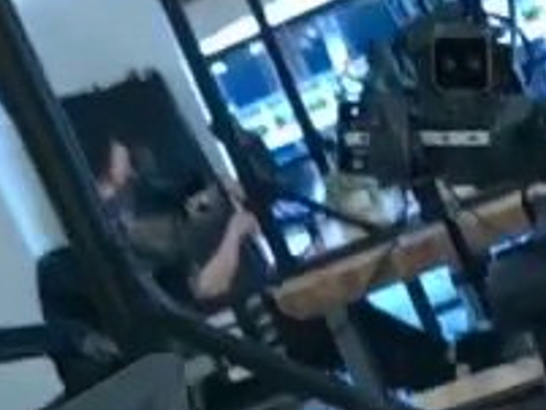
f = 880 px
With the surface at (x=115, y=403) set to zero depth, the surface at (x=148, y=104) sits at 2894mm.
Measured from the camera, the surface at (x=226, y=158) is 2120mm away.
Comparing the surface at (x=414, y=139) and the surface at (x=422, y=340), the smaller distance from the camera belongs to the surface at (x=414, y=139).
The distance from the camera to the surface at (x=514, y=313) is 743mm.
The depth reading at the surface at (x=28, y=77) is 730mm.
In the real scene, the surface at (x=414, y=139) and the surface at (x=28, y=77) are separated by 316mm, point to point.
